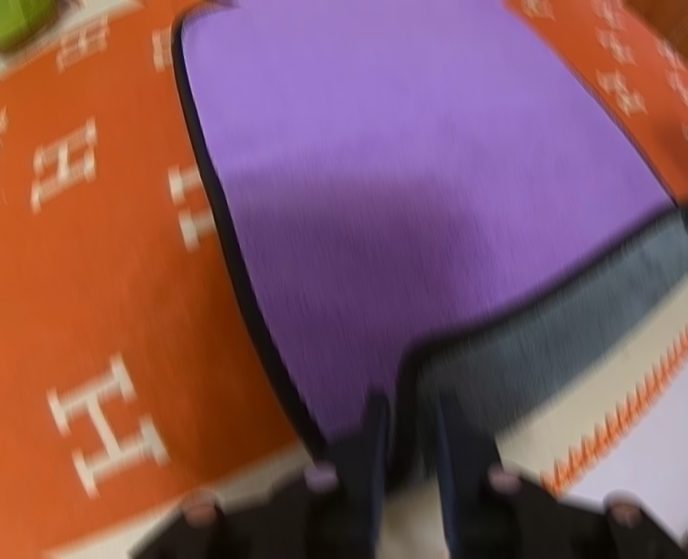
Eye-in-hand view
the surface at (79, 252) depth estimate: 16.3 cm.
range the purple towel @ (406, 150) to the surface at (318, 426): 14.1 cm.
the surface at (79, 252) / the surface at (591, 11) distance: 58.4 cm.
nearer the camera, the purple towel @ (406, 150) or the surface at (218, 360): The surface at (218, 360).
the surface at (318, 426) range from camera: 14.0 cm.
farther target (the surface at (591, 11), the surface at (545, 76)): The surface at (591, 11).
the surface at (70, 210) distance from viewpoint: 17.2 cm.
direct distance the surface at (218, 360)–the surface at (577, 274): 16.8 cm.
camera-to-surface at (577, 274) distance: 16.8 cm.
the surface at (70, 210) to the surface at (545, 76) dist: 32.7 cm.
